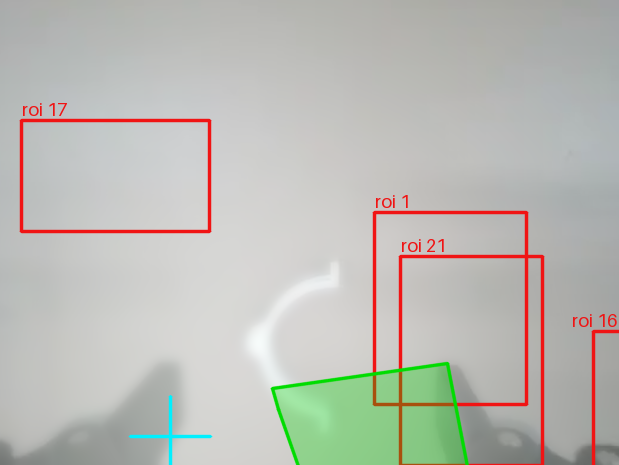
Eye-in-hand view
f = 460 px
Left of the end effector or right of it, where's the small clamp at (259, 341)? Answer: left
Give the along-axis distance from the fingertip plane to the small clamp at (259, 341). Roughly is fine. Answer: 0.23 metres
